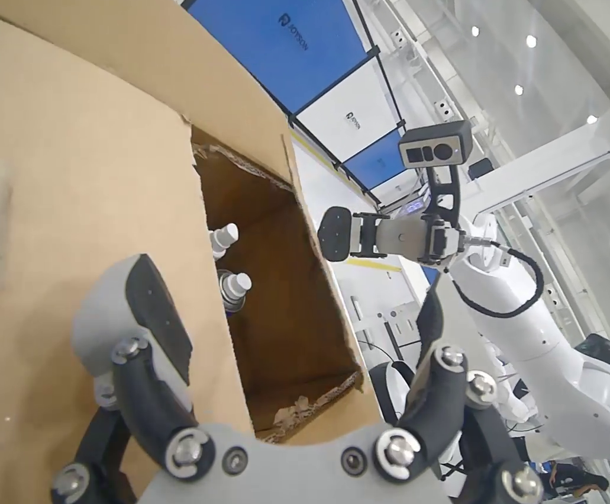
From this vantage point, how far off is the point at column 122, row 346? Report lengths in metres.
0.07 m.
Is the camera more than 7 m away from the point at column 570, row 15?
No.
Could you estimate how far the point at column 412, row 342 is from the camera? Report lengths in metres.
3.04 m.
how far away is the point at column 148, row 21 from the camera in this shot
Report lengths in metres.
0.21 m.
